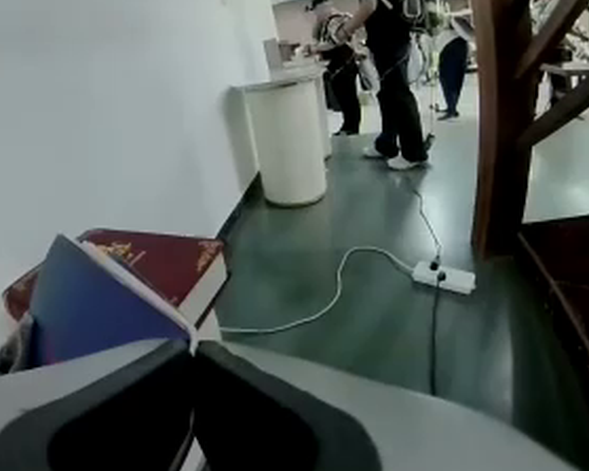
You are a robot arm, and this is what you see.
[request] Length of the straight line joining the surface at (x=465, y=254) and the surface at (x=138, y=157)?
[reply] 1.37 m
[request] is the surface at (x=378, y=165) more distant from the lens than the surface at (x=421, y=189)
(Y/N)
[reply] Y
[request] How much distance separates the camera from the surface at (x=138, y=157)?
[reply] 0.96 m
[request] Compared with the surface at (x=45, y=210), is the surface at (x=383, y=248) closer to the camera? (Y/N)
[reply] N
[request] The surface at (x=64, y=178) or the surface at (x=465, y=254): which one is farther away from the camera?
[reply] the surface at (x=465, y=254)
